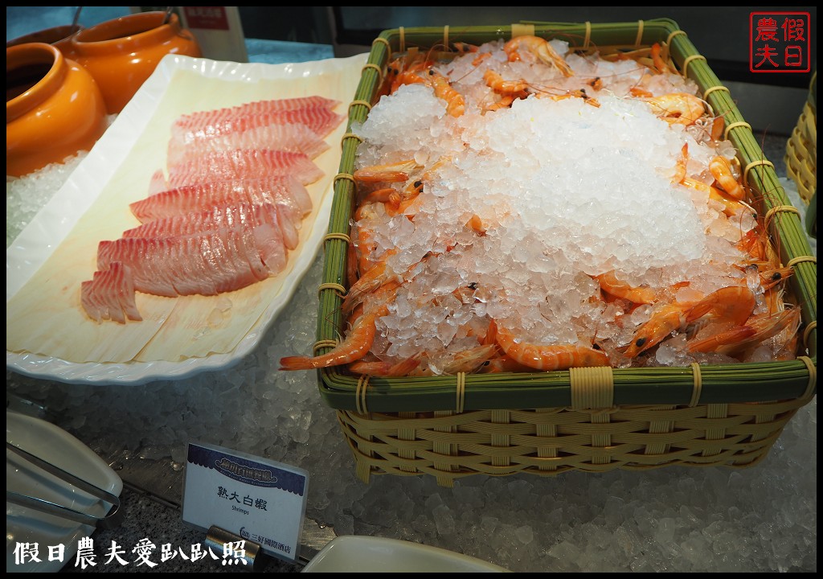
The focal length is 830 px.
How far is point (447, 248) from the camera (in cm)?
66.2
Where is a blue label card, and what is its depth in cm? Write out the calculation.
Location: (245, 498)
Opposite edges: (186, 467), (301, 524)
Span in pixels = √((301 − 186)² + (524 − 467)²) = 128 px
Actual span ≈ 9.8 cm
Depth = focal length × actual span / span in pixels = 830 × 9.8 / 128 = 63.5 cm
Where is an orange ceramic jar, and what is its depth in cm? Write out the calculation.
Location: (47, 108)
Opposite edges: (47, 44), (48, 163)
Span in pixels = √((48 − 47)² + (163 − 44)²) = 119 px
Actual span ≈ 13.4 cm
Depth = focal length × actual span / span in pixels = 830 × 13.4 / 119 = 93.5 cm
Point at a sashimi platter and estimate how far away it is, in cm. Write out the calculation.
Location: (181, 223)
Opposite edges: (30, 373), (362, 55)
Span in pixels = √((362 − 30)² + (373 − 55)²) = 460 px
Actual span ≈ 45.9 cm
Depth = focal length × actual span / span in pixels = 830 × 45.9 / 460 = 82.8 cm
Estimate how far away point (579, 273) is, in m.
0.641
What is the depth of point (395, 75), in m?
0.883
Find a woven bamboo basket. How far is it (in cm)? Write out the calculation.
Location: (574, 394)
Opposite edges: (322, 389), (812, 282)
Span in pixels = √((812 − 322)² + (389 − 282)²) = 502 px
Actual span ≈ 35.9 cm
Depth = focal length × actual span / span in pixels = 830 × 35.9 / 502 = 59.4 cm
